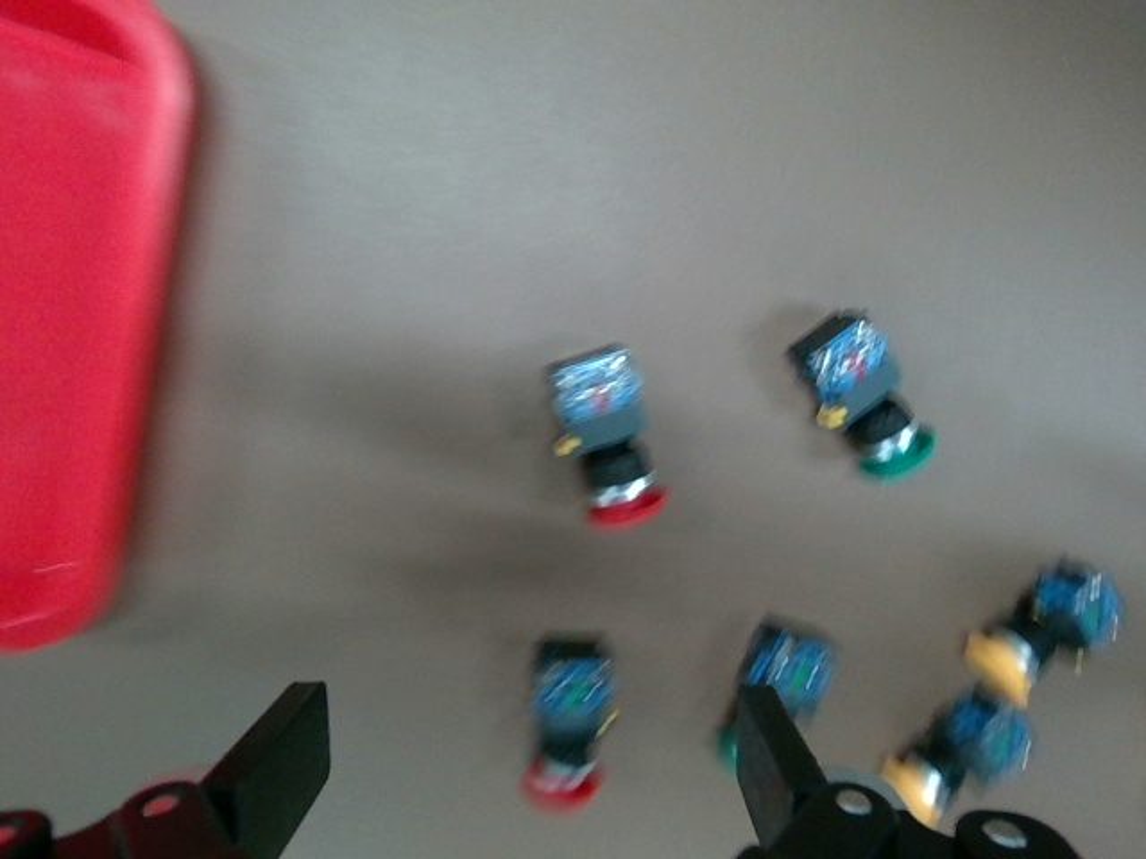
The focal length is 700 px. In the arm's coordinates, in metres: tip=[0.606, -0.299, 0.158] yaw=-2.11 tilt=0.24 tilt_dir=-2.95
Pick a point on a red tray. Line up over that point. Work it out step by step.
Red tray: at (97, 90)
Going straight down, the gripper lands at: (496, 475)
Error right in the picture ≈ -0.144 m
Error up in the picture ≈ 0.166 m
Picture right, in the arm's axes = (cos(yaw), sin(yaw)) = (cos(-2.11), sin(-2.11)) = (-0.513, -0.858)
Picture up, in the arm's axes = (-sin(yaw), cos(yaw)) = (0.858, -0.513)
Move = error right × picture right + error up × picture up = -0.144 × (-0.513, -0.858) + 0.166 × (0.858, -0.513) = (0.216, 0.038) m
Target = tip + move = (0.606, -0.299) + (0.216, 0.038) = (0.822, -0.261) m
Distance to move = √(0.216² + 0.038²) = 0.219 m
Lined up before the move (within 0.02 m)? 0.219 ≥ 0.02, so no
